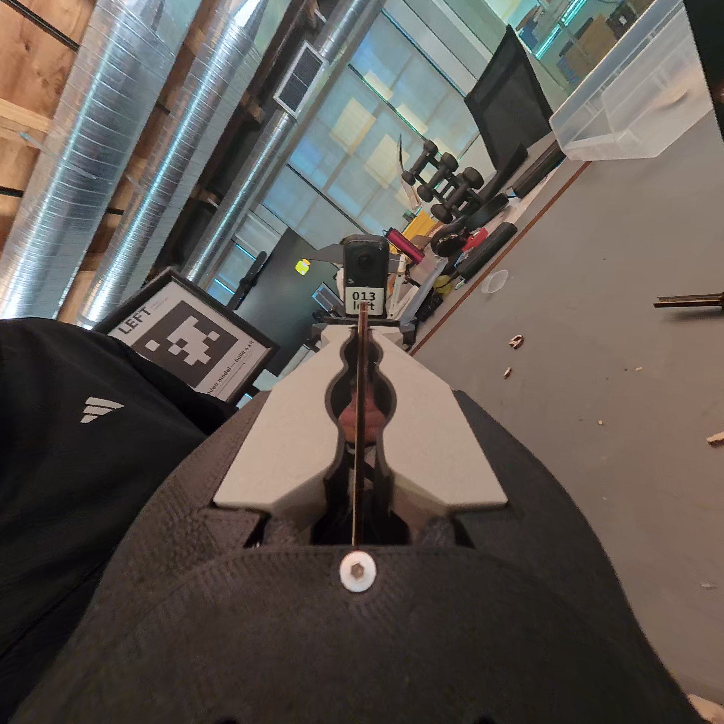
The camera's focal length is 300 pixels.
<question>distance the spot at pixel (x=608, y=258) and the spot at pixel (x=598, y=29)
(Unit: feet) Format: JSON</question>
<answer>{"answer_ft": 18}</answer>
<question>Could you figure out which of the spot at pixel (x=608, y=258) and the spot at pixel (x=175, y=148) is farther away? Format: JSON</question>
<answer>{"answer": "spot at pixel (x=175, y=148)"}</answer>
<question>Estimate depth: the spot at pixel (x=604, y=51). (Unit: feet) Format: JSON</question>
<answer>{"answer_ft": 11}</answer>
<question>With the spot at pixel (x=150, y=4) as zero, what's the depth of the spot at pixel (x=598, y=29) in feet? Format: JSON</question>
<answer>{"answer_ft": 5}</answer>
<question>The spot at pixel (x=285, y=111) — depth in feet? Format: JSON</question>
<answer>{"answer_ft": 12}</answer>
